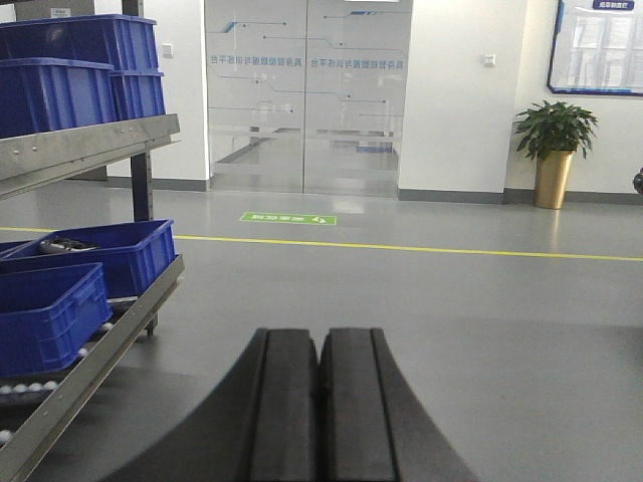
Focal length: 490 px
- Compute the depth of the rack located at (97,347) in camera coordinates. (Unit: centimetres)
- 121.3 centimetres
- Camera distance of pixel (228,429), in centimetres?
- 8.3 centimetres
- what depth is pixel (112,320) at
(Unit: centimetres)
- 144.5 centimetres
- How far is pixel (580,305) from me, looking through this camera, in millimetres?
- 2405 millimetres
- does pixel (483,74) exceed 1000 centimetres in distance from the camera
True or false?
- false
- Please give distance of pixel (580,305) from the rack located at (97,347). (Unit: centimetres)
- 218.1 centimetres
